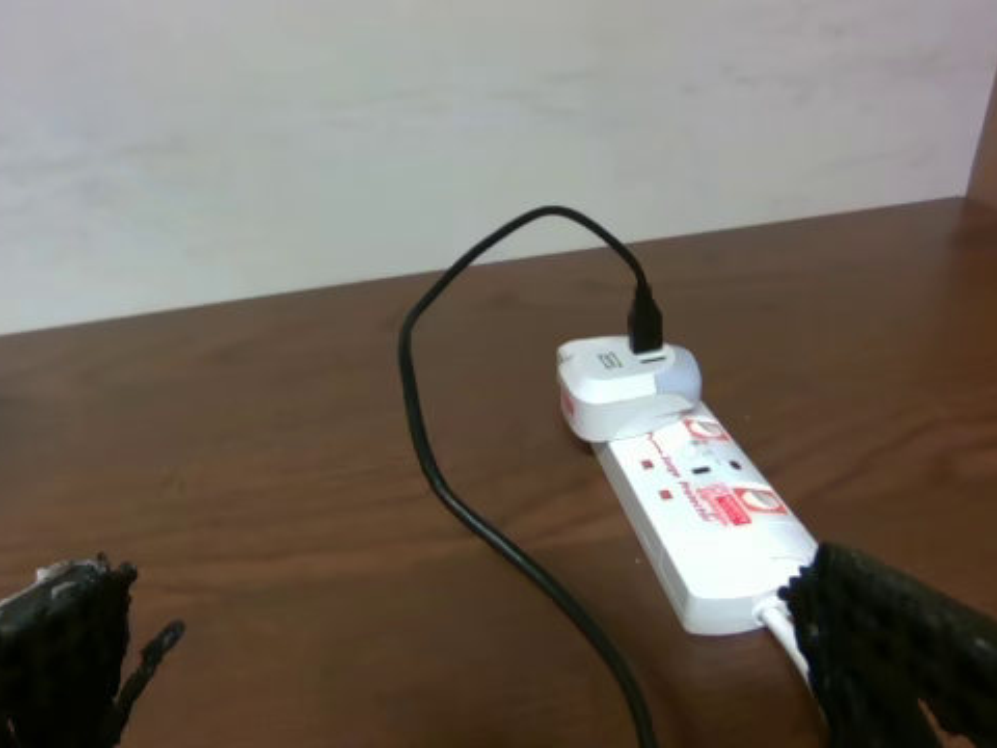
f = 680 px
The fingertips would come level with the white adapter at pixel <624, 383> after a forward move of 0.23 m.
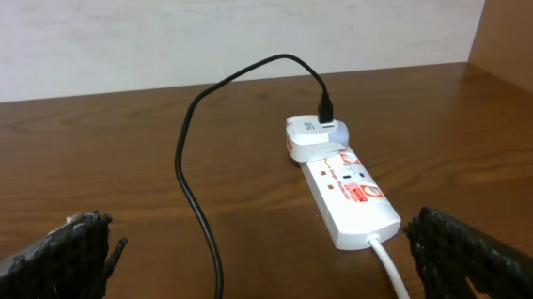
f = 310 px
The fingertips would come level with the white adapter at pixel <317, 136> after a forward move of 0.23 m.
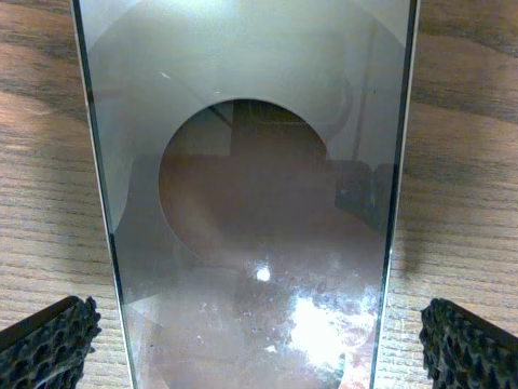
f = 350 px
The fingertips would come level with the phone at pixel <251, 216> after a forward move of 0.01 m.
